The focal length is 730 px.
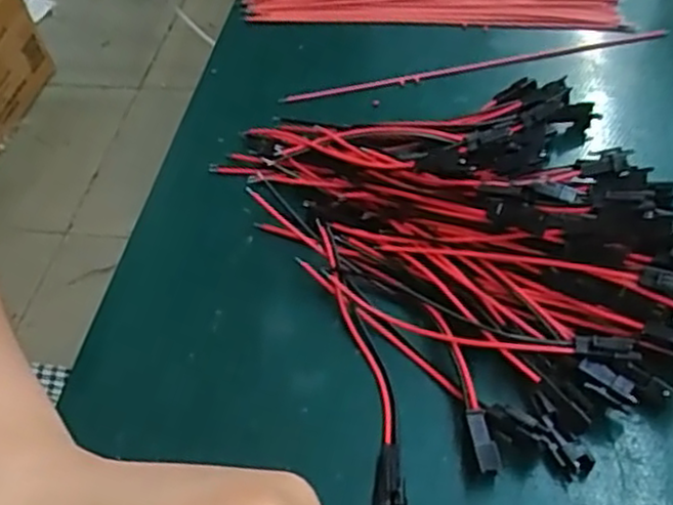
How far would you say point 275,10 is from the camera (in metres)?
0.370

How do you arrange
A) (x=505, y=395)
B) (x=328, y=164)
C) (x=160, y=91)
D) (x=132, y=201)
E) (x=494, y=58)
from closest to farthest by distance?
(x=505, y=395)
(x=328, y=164)
(x=494, y=58)
(x=132, y=201)
(x=160, y=91)

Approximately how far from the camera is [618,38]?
338 millimetres

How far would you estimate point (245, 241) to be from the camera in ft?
0.898

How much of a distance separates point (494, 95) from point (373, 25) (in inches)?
3.08

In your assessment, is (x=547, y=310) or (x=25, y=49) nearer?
(x=547, y=310)

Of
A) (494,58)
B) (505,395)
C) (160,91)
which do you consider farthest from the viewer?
(160,91)

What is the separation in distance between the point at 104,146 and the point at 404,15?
3.701 feet

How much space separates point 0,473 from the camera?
14.8 centimetres

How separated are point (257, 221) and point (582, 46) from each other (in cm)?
17.4

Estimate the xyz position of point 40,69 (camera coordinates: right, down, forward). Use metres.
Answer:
(-0.581, -0.360, 1.459)

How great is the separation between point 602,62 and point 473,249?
14.0 centimetres

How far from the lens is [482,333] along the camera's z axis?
0.225 meters

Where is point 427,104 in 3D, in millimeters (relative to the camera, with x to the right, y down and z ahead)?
(39, -62, 313)

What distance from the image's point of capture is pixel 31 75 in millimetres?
1446

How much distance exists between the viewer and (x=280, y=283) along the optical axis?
0.845 ft

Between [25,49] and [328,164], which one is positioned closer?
[328,164]

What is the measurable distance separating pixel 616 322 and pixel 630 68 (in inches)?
6.06

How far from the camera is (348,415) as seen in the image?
22.7cm

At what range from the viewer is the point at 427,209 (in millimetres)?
253

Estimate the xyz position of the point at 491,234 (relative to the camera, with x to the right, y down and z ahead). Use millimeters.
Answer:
(51, -6, 240)

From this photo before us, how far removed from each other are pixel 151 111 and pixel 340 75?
124.3 cm

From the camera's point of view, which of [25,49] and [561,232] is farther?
[25,49]
